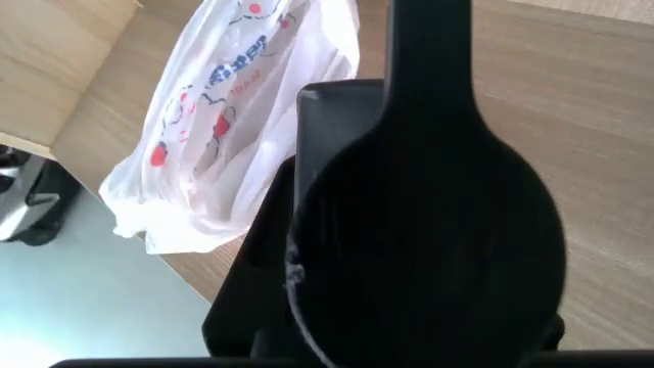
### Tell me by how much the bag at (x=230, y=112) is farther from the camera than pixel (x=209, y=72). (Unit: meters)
0.061 meters

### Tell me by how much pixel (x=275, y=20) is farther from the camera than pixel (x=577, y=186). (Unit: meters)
0.100 meters

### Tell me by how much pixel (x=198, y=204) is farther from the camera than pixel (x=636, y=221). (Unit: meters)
0.148 meters

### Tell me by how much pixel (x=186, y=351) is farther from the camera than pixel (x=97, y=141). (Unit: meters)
0.627 meters

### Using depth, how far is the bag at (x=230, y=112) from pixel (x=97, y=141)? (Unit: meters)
0.294 meters

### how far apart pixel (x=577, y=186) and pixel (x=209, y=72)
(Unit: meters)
0.404 meters

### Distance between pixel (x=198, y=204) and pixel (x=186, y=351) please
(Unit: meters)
1.025 meters

